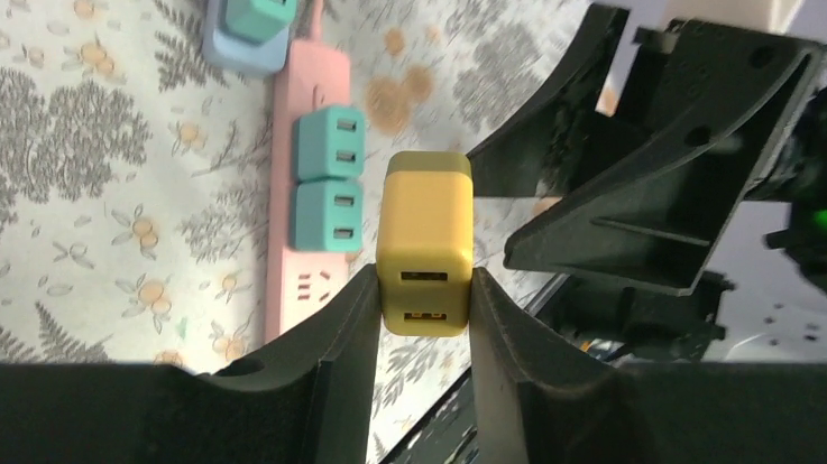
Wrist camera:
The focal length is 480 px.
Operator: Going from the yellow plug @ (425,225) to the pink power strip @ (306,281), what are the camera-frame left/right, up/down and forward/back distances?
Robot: Left: 7.7 cm, down: 4.0 cm, forward: 17.2 cm.
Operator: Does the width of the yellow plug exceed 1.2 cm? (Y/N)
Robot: Y.
